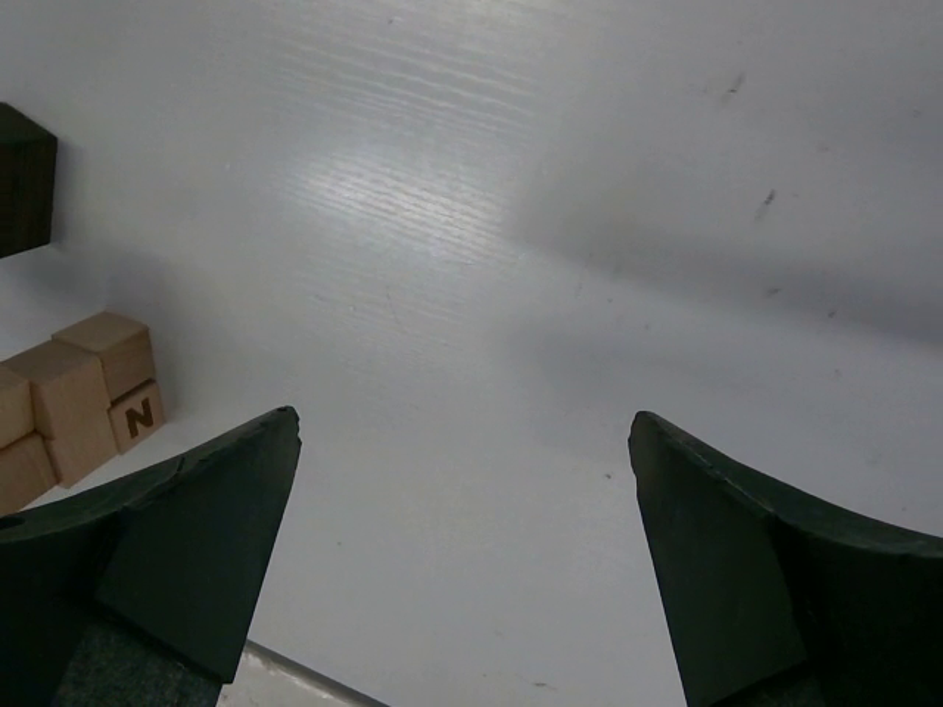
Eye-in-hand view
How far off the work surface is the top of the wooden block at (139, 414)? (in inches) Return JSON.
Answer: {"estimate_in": 1.1}
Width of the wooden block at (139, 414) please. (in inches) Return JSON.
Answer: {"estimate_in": 1.1}
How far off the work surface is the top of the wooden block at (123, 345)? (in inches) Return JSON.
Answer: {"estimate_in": 1.0}
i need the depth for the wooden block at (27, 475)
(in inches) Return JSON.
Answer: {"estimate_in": 9.9}
